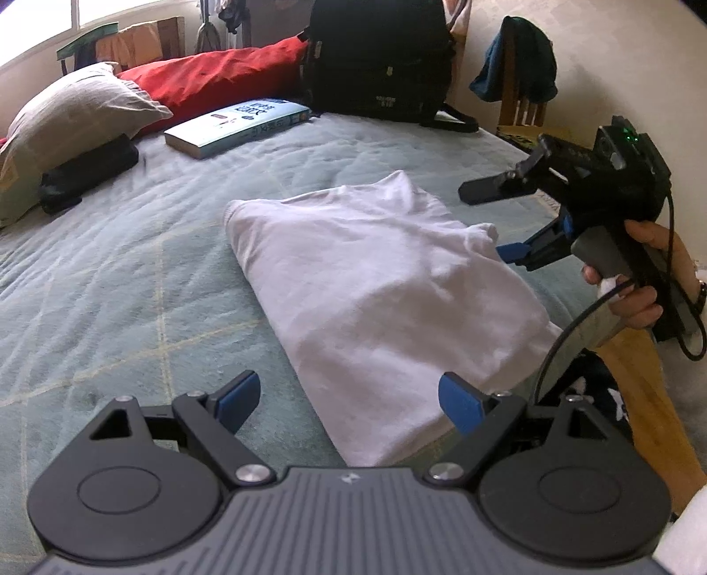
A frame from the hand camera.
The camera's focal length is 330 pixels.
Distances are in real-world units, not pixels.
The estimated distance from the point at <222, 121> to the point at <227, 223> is 40.0cm.
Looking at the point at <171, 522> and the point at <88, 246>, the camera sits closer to the point at <171, 522>.
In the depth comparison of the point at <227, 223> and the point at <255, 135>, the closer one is the point at <227, 223>.
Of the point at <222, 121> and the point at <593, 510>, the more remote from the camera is the point at <222, 121>.
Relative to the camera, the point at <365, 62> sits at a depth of 59.6cm.
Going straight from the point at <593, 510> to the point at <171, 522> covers 8.0cm.
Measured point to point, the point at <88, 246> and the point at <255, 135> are 36.4cm apart.
